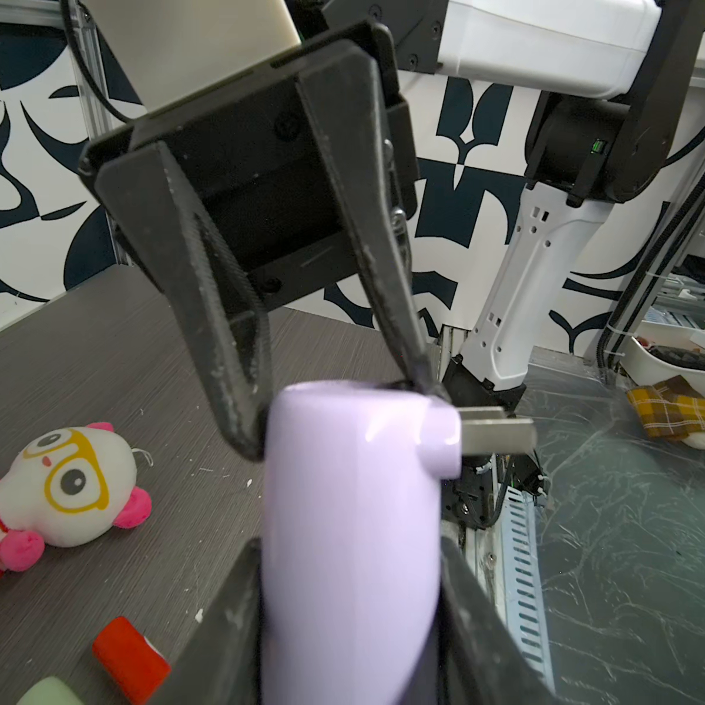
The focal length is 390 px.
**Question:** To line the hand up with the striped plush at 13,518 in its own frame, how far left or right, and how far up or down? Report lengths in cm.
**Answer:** The gripper should go 29.2 cm left and 20.2 cm down.

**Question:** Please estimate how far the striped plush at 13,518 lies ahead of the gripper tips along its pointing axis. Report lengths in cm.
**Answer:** Looks like 18.1 cm.

